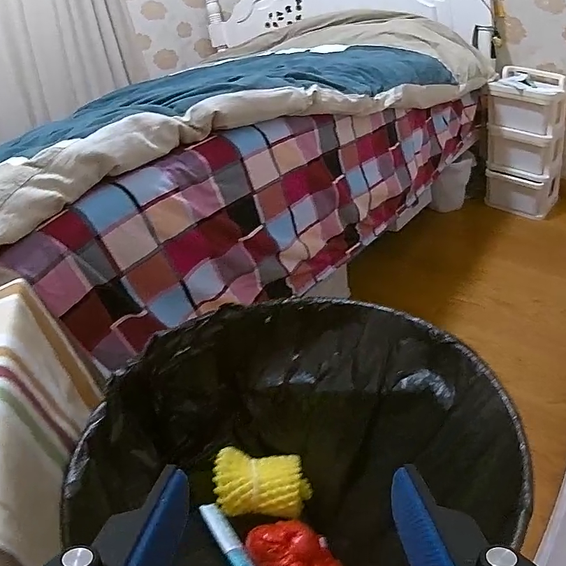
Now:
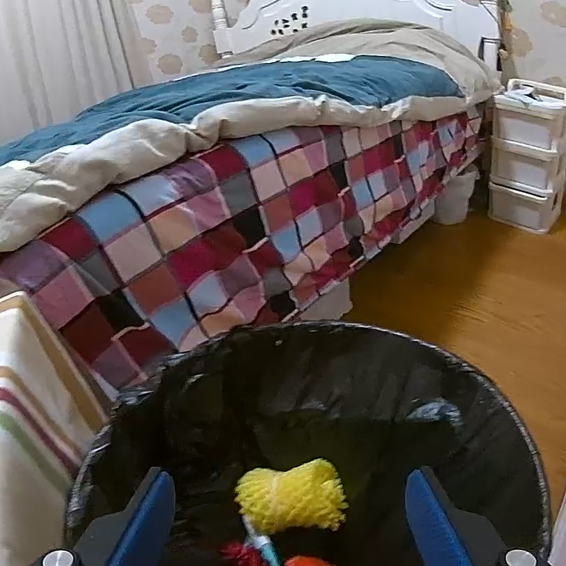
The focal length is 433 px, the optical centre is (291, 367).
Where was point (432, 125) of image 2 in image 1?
[427, 113]
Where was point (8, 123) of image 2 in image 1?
[5, 122]
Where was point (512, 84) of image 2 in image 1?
[507, 71]
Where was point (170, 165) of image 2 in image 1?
[165, 156]
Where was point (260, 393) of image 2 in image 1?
[251, 370]
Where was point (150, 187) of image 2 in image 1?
[145, 179]
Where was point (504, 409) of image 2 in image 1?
[485, 377]
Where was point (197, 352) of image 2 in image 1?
[186, 326]
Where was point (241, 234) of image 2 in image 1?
[236, 222]
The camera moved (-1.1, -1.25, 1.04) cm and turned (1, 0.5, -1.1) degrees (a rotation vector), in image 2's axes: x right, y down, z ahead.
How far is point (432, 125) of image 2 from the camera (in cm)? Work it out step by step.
Match in image 1: (427, 113)
Lens distortion: too large to triangulate
Depth: about 105.0 cm
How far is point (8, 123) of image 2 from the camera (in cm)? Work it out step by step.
Match in image 1: (5, 122)
Lens distortion: too large to triangulate
Depth: about 146.8 cm
